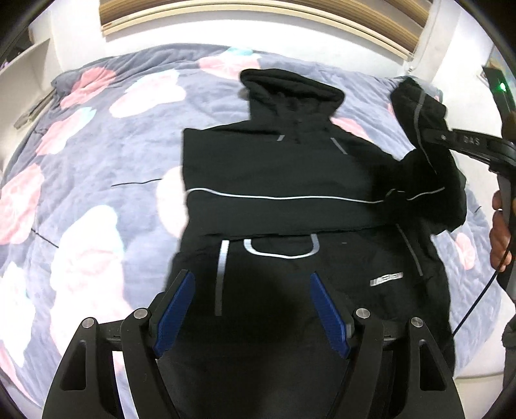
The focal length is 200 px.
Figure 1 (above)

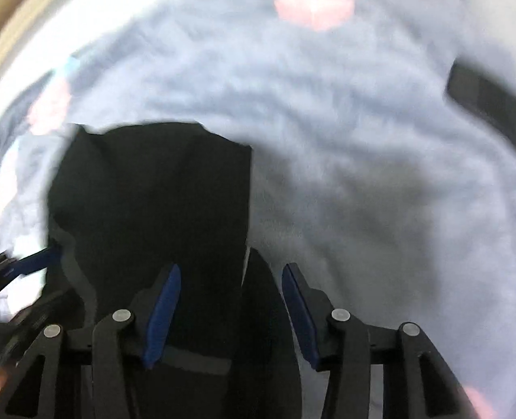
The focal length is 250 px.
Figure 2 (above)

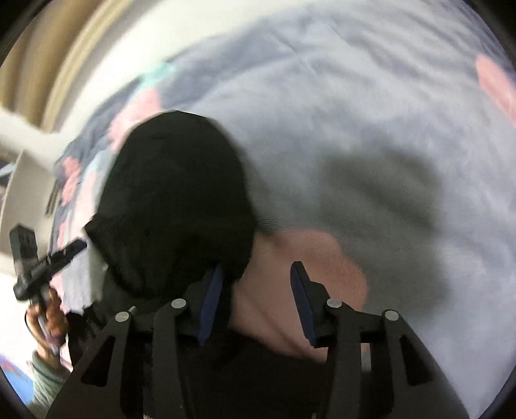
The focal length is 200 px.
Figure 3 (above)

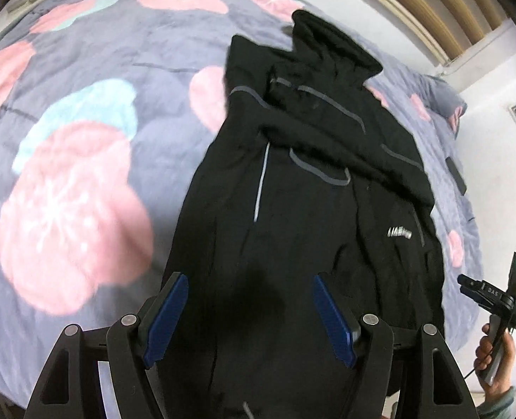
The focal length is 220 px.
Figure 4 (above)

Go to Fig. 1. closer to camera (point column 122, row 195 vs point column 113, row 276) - Point column 113, row 276
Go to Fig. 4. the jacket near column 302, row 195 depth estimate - 27.5 centimeters
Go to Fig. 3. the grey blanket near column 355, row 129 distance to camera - 14.5 centimeters
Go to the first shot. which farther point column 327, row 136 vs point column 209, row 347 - Point column 327, row 136
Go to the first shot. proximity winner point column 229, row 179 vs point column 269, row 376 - Point column 269, row 376
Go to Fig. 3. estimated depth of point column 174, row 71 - 28.8 centimeters
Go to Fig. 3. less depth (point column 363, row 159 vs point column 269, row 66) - Point column 363, row 159
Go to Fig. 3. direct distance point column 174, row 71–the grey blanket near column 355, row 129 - 34.9 centimeters
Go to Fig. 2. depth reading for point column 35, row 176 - 40.0 centimeters
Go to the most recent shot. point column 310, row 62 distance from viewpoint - 38.1 centimeters
